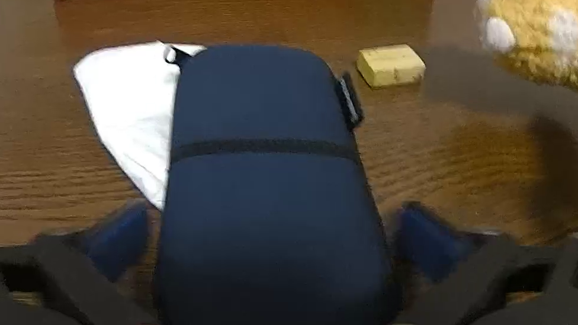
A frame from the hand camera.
Prompt: To make the hamster at pixel (562, 24) bump the small yellow block at pixel (391, 65) by a sideways shove, should the shove go leftward or rightward, as the camera sees it?
Response: leftward

Prompt: Does the white cloth at pixel (127, 108) come before or after the image centre in a right-to-left scan?
Response: after

Prompt: Pushed sideways the long way to the frame's border, which border does the small yellow block at pixel (391, 65) hit, left or right?
Response: left

Prompt: After a left-right flip of the image, is the hamster at pixel (562, 24) to the left or right of the navy pouch at pixel (266, 179)?
Response: left

Prompt: Cropping in from just one edge, from which edge, bottom or top, would the navy pouch at pixel (266, 179) survive longer than the hamster at pixel (562, 24)?
Response: top

Prompt: In a left-to-right mirrored copy of this picture, which half holds the part of the white cloth at pixel (127, 108): left or right?
Response: right

